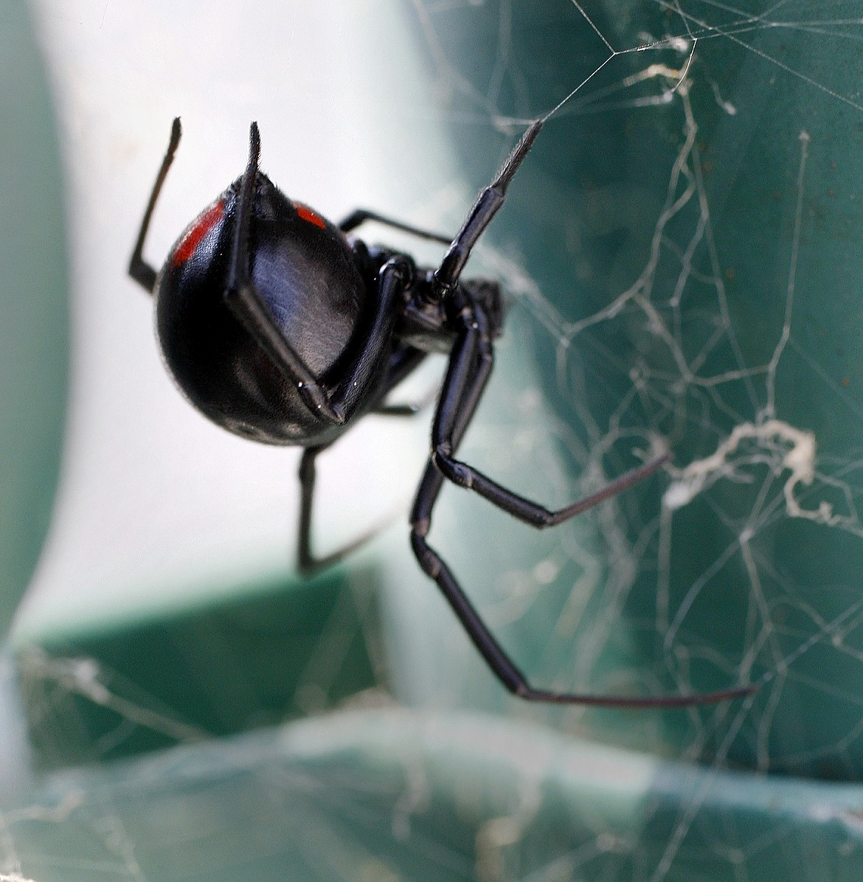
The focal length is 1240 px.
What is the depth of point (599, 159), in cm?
5.1
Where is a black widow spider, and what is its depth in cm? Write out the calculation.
Position in the image: (345, 352)
Edge pixels: (164, 158), (689, 700)
Size in the image = √((689 − 164)² + (700 − 158)²) = 755 px
Physical size ≈ 2.8 cm
Depth = focal length × physical size / size in the image = 1240 × 2.8 / 755 = 4.6 cm
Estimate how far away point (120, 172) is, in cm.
6.0
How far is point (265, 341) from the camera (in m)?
0.044
